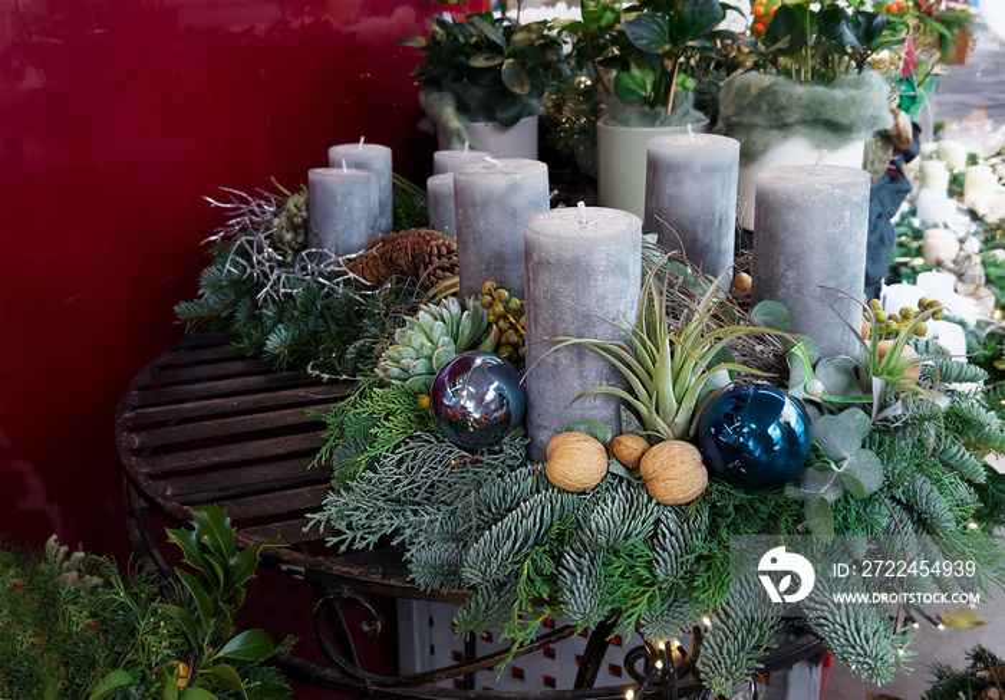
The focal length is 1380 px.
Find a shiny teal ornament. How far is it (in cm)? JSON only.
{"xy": [754, 436], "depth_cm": 77.6}
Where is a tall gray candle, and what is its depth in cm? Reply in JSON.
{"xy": [577, 308], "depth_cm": 81.1}
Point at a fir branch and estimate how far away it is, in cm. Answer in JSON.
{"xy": [514, 536], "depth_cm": 79.0}
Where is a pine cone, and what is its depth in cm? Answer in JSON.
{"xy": [405, 258], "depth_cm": 107.0}
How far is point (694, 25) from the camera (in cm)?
119.0
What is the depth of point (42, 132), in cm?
113.2
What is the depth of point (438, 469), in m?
0.85
